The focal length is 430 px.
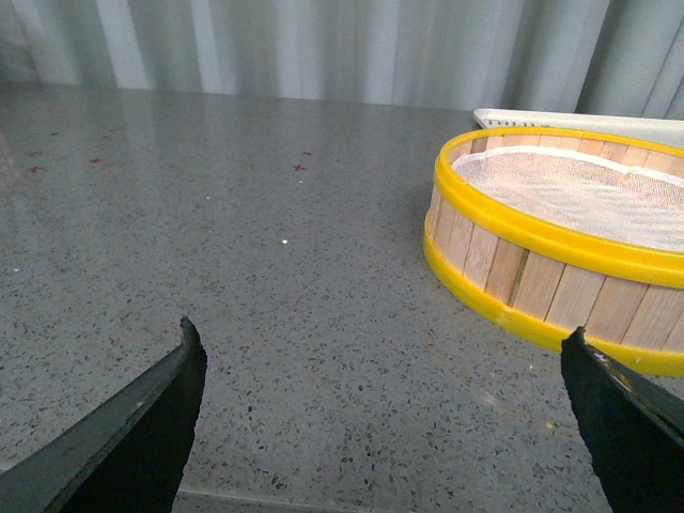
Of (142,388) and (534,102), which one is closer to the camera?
(142,388)

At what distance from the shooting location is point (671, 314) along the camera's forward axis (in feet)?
0.653

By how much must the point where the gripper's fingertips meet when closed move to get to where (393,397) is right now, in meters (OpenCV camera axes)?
(0.015, 0.041, 0.097)

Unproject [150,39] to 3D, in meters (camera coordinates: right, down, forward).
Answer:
(-0.324, -0.378, 0.715)

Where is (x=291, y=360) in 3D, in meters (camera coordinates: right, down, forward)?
(-0.025, 0.050, 0.216)

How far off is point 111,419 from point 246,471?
4.33 inches

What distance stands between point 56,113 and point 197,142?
0.255 meters

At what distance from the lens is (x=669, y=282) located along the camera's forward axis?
0.190 m

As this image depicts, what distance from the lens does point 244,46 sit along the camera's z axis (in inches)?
27.93

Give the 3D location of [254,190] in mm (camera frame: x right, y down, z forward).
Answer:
(-81, -67, 397)

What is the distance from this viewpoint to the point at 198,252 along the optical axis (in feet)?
0.984

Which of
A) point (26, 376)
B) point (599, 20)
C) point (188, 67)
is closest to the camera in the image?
point (26, 376)

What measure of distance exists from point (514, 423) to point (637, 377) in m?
0.119

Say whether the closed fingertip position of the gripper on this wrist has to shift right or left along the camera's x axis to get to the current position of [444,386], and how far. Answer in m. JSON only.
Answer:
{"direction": "right", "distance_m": 0.041}

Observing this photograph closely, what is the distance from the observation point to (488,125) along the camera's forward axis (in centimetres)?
62.9

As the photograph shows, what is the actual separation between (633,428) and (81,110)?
2.429 ft

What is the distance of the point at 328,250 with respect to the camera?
12.19 inches

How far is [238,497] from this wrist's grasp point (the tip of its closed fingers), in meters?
0.098

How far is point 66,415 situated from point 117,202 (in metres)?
0.227

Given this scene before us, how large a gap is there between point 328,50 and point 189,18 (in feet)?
0.763

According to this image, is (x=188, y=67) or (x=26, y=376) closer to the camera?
(x=26, y=376)

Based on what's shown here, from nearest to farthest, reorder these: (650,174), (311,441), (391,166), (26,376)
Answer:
(311,441) < (26,376) < (650,174) < (391,166)

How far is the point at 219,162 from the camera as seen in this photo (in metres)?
0.453

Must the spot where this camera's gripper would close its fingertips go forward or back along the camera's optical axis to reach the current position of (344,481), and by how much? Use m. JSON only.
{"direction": "forward", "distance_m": 0.062}

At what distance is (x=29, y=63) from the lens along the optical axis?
755mm

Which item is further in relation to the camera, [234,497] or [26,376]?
[26,376]

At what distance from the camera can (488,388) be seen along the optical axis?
20.6 centimetres
